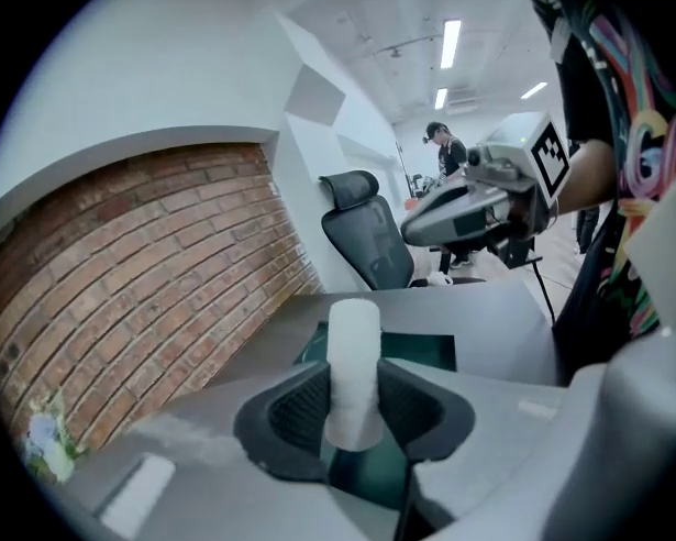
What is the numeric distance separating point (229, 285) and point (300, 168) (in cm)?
51.3

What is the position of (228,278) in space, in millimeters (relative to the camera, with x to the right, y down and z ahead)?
(-360, 25, 490)

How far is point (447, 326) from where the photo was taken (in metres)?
0.293

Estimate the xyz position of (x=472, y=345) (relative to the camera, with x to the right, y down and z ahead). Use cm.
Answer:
(24.4, 13.7, 23.2)

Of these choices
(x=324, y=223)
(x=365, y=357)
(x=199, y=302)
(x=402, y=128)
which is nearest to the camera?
(x=365, y=357)

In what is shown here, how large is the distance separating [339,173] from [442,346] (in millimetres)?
839

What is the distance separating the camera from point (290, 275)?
718 mm

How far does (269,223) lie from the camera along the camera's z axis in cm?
65.3

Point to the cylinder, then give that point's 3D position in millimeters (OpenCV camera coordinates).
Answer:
[352,371], at (8, 63, 93)

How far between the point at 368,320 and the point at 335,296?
0.473 meters

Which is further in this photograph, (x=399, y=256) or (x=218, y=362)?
(x=399, y=256)

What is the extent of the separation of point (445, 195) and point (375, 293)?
0.372 metres

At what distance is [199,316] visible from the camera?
0.397 m

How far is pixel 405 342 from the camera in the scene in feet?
0.846

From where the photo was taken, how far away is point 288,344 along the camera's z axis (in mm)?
431

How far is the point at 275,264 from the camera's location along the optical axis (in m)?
0.658

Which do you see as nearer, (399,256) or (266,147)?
(266,147)

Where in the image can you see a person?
(442, 144)

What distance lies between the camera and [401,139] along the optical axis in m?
3.273
